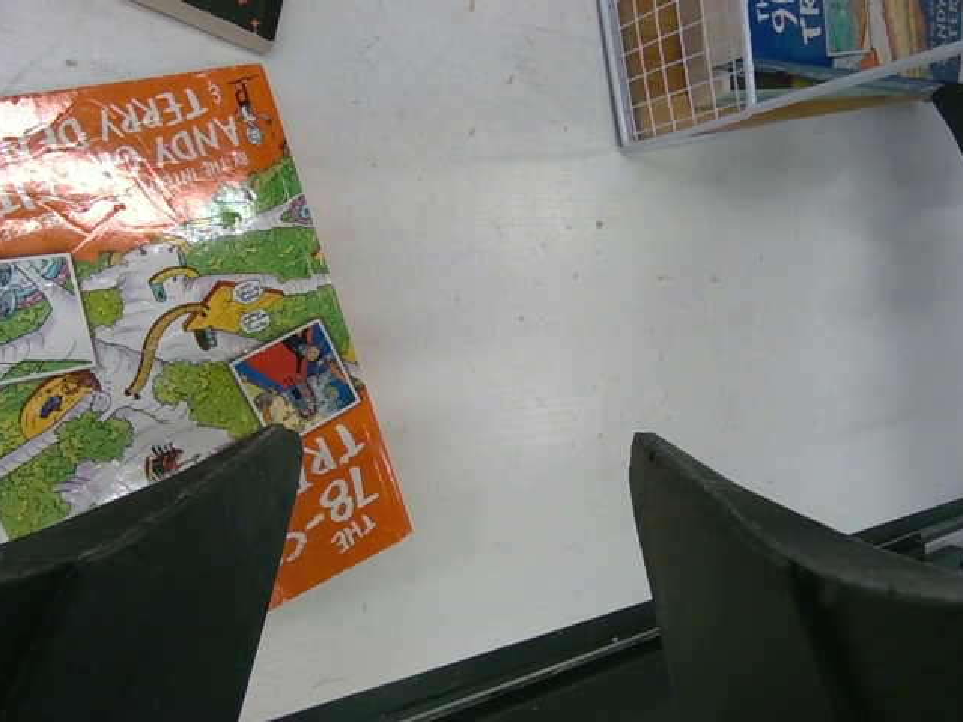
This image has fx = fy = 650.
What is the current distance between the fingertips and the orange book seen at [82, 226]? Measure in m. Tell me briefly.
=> Roughly 0.154 m.
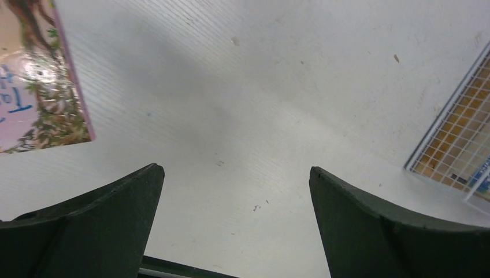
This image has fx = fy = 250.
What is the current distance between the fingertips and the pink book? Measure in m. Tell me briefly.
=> Roughly 0.156 m.
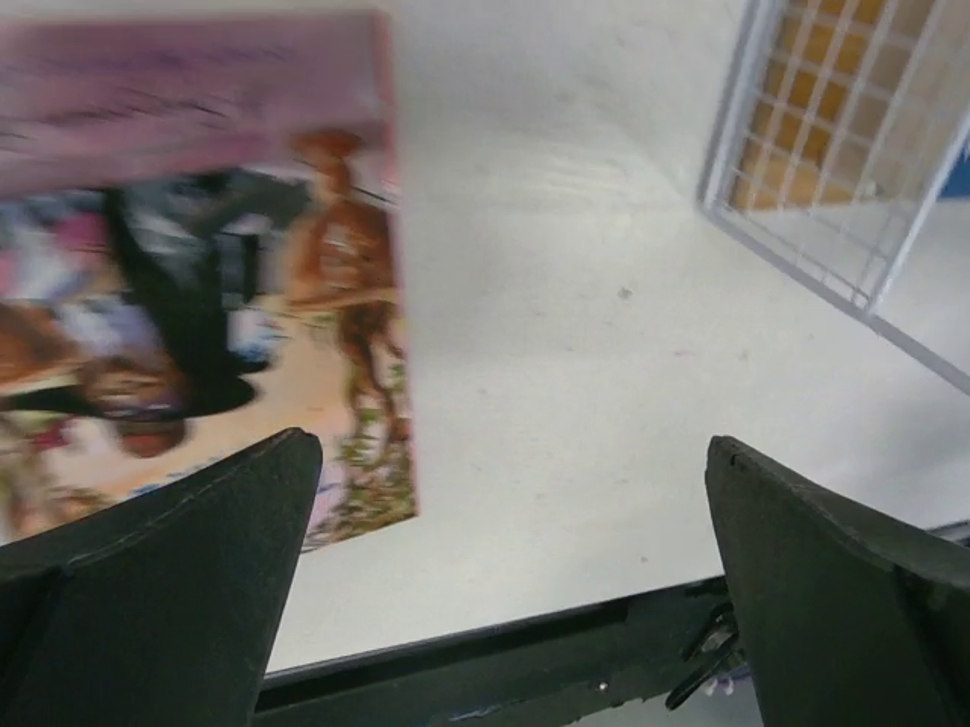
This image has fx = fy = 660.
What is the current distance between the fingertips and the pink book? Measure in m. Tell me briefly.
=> Roughly 0.115 m.
